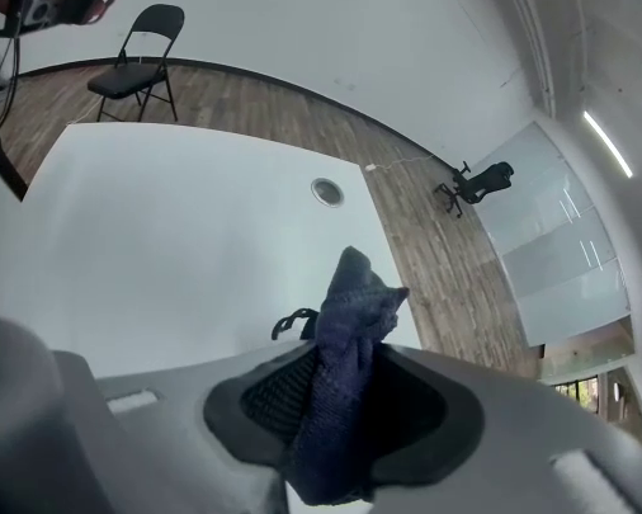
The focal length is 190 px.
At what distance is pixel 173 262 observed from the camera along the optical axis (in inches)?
7.27

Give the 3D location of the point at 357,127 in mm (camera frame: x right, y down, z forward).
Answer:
(441, -1702, 2188)

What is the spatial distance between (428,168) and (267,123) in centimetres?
270.4

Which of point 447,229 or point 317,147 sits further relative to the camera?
point 447,229

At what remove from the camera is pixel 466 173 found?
3.423m

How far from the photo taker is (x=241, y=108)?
1.441 metres

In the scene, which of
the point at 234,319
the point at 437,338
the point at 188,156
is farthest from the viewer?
the point at 437,338

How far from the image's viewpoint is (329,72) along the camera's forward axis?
68.37 inches

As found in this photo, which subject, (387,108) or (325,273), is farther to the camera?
(387,108)

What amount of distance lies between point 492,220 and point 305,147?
153.33 inches

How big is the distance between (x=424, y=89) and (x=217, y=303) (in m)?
3.314

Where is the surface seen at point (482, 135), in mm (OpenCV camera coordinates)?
(3095, -2398, 2558)

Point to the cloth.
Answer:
(348, 310)

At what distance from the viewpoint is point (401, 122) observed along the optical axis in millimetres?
2448

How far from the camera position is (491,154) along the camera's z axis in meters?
2.842

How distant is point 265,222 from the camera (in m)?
0.254

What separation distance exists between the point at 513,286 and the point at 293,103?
15.539 feet

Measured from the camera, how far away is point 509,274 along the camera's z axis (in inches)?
106.98
